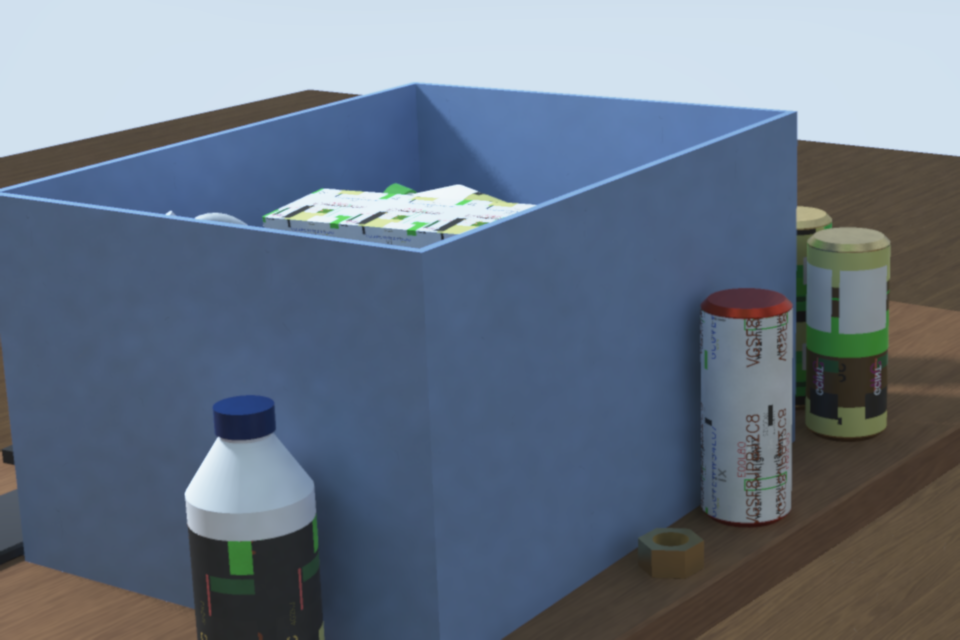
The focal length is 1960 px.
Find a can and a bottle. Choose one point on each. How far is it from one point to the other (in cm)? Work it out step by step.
Can: at (746, 406), depth ~ 112.6 cm
Bottle: at (253, 532), depth ~ 93.5 cm
Offset in the image plane ~ 26.7 cm
Depth offset = 112.6 - 93.5 = 19.1 cm
Distance = sqrt(offset in the image plane**2 + depth offset**2) = sqrt(26.7**2 + 19.1**2) = 32.8 cm
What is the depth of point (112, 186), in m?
1.156
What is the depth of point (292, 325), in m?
0.975
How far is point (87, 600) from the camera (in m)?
1.086
